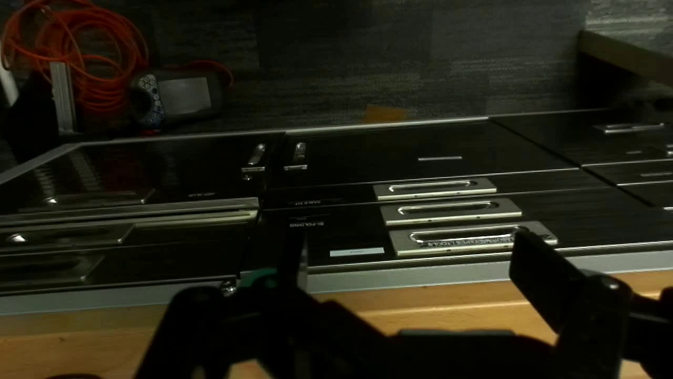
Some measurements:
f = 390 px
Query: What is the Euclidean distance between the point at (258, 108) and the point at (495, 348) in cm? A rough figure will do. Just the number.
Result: 120
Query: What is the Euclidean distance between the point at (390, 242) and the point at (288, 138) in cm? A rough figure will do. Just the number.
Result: 58
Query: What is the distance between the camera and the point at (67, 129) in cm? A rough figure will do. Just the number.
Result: 113
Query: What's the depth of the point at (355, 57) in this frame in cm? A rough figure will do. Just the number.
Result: 116
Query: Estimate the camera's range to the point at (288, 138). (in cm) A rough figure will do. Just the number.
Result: 101
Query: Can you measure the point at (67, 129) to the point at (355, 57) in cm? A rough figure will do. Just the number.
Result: 88
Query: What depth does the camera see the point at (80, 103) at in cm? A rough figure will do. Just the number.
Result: 115
